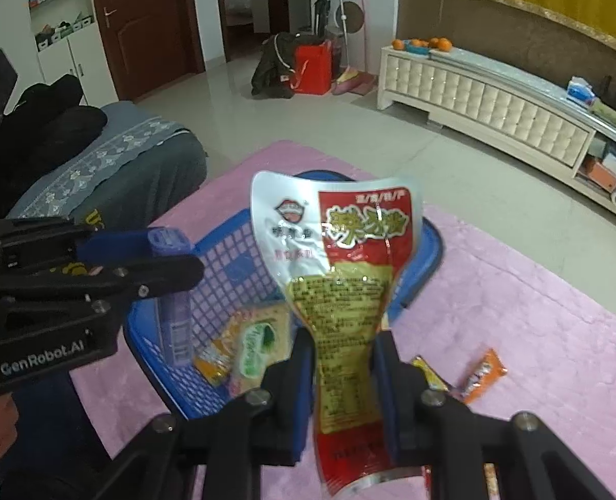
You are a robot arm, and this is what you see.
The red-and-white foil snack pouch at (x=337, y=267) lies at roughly 13.3 centimetres from the camera.
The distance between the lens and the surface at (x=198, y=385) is 27.6 centimetres.
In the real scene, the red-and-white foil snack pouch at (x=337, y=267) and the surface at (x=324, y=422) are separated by 6.4 centimetres, point to point.
